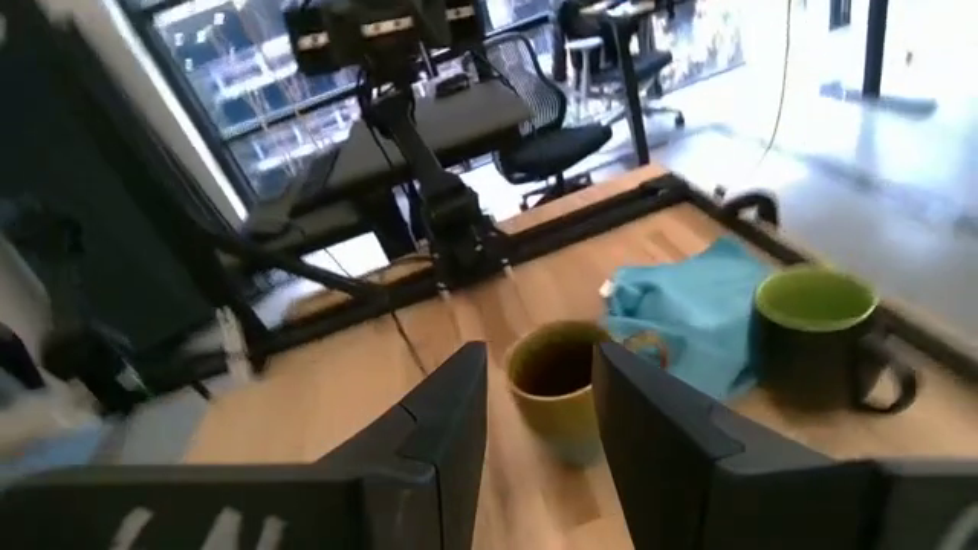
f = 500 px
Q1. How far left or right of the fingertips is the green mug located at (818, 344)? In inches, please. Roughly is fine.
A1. 9 in to the right

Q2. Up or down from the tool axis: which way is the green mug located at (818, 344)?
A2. Down

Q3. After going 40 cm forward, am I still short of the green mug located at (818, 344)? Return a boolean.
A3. False

